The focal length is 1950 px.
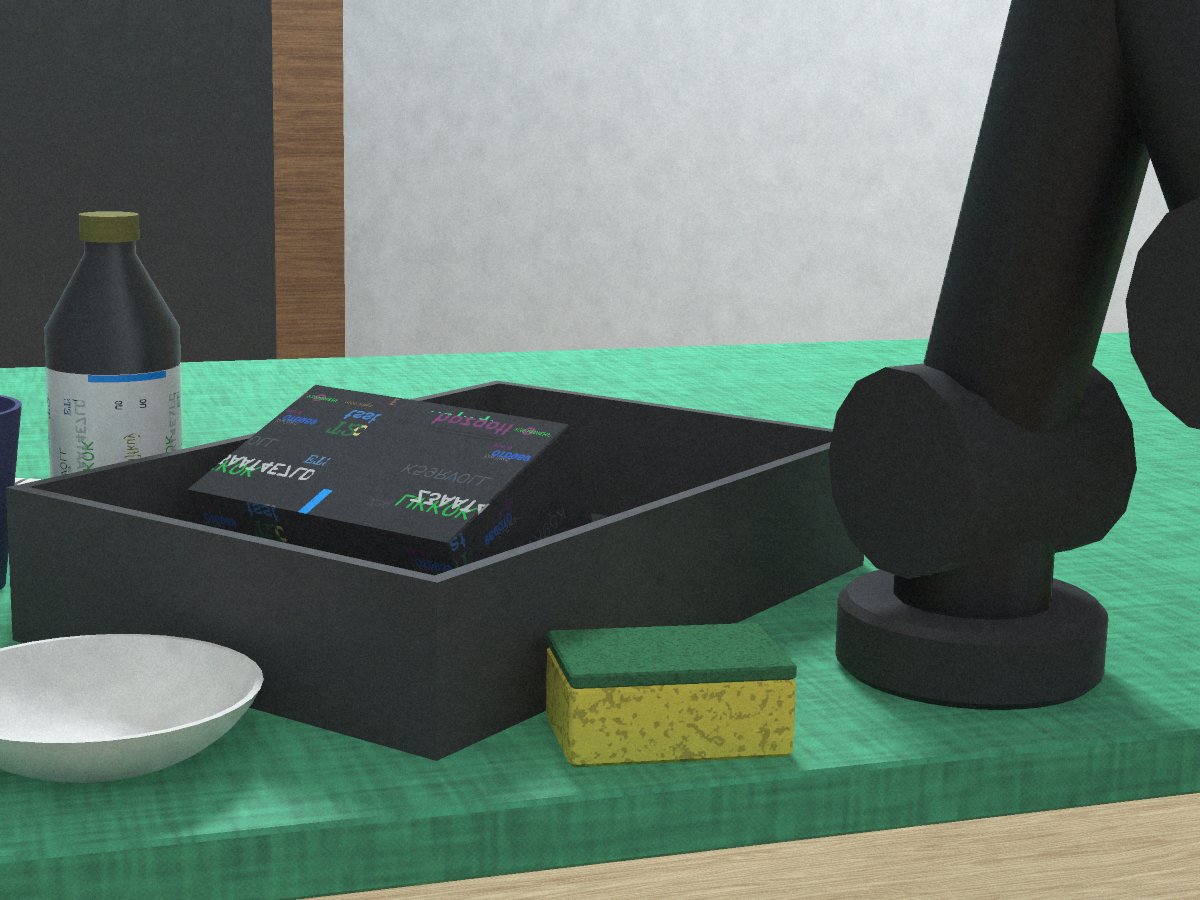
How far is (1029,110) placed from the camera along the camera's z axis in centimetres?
80.5

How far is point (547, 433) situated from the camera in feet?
3.055

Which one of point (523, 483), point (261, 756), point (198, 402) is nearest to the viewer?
point (261, 756)

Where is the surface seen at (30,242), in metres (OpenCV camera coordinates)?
(-0.709, -0.258, 2.426)

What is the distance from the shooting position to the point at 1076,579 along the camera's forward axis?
107.6 centimetres

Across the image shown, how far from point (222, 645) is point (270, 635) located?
0.031 meters

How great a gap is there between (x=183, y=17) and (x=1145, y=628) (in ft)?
5.779

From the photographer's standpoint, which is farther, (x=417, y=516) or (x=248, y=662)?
(x=417, y=516)

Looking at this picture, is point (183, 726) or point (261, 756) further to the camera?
point (261, 756)

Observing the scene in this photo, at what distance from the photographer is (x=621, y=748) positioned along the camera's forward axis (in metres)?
0.785

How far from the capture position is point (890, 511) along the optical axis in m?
0.877

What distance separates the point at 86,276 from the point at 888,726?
46.4 centimetres

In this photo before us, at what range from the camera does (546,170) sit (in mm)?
4616

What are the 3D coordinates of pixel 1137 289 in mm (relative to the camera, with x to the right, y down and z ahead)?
(219, -65, 795)

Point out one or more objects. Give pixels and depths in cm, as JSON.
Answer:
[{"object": "box", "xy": [397, 481], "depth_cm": 92.2}, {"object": "bowl", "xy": [117, 704], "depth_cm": 82.6}]

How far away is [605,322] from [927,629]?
3.748 m

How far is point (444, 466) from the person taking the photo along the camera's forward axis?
925 millimetres

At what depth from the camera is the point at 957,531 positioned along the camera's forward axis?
842 mm
